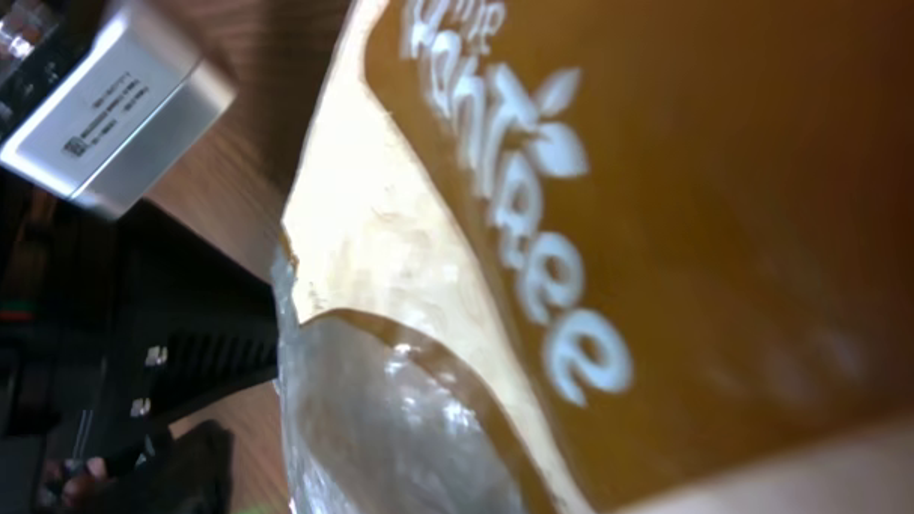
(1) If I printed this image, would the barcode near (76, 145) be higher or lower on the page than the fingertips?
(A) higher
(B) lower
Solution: A
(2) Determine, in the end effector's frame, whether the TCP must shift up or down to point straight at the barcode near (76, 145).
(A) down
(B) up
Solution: B
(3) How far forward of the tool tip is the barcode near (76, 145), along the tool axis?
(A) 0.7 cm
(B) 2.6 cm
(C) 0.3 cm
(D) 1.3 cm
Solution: B
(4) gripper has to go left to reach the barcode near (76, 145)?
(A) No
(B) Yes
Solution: B
